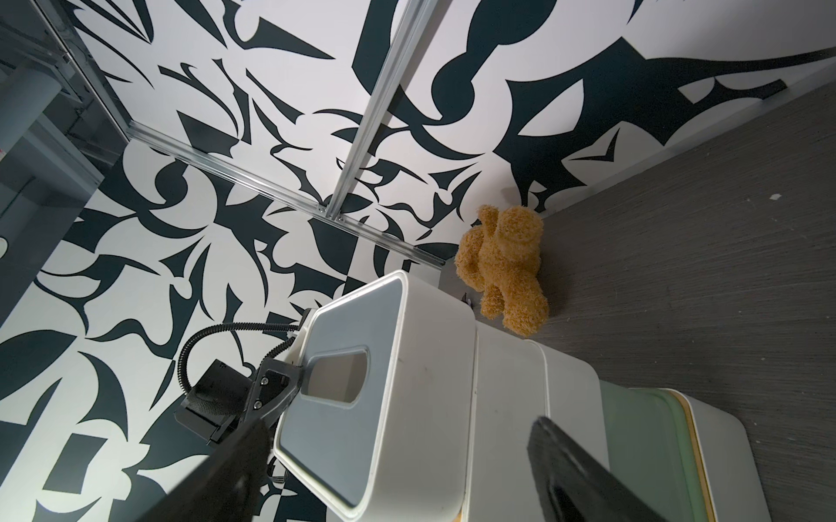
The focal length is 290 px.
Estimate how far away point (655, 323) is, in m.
0.38
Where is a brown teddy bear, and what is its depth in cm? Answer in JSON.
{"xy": [520, 299], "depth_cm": 48.5}
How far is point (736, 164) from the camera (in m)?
0.36
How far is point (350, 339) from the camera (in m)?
0.23
